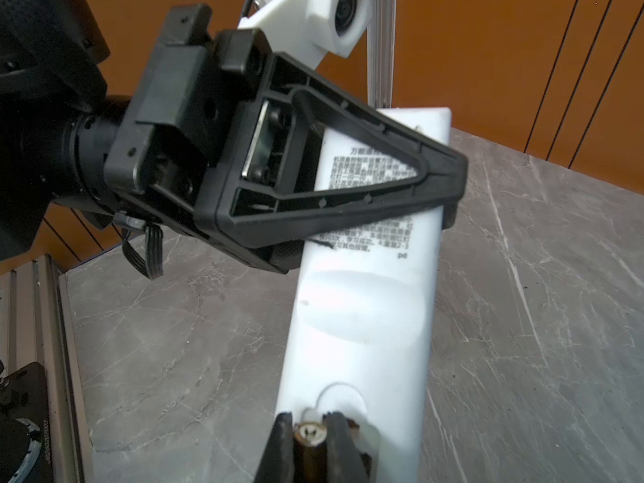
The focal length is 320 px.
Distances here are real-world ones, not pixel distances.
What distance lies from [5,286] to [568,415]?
2.336 ft

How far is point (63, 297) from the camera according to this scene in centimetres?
43.4

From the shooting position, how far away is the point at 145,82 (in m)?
0.098

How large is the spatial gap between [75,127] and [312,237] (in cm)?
11.2

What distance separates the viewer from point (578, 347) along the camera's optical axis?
309 mm

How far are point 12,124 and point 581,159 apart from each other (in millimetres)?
666

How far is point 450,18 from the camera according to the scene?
22.67 inches

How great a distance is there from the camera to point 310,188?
128 mm

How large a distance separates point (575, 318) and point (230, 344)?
1.200 feet

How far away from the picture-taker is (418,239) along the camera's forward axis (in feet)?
0.351

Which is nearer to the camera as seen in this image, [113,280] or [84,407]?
[84,407]

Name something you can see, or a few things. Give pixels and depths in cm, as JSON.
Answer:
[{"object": "battery", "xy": [311, 455], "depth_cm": 7.9}]

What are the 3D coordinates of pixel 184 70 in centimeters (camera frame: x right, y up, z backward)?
(-4.2, 4.9, -9.6)

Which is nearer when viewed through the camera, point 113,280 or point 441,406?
point 441,406

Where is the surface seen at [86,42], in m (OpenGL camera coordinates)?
(-0.101, 0.080, -0.135)

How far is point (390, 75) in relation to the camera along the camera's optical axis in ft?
2.401

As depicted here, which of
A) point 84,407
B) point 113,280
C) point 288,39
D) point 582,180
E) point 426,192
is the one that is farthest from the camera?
point 582,180

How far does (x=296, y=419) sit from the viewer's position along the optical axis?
0.330ft
